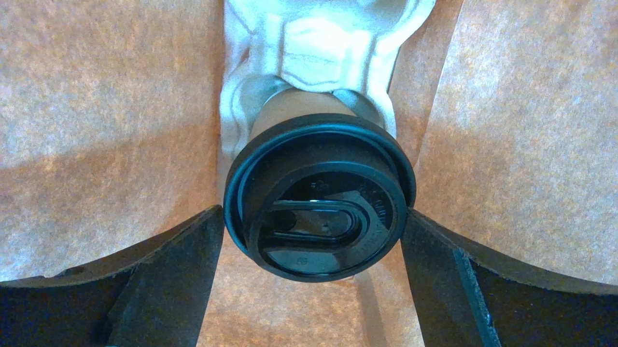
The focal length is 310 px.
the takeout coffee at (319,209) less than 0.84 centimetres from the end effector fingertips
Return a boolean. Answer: false
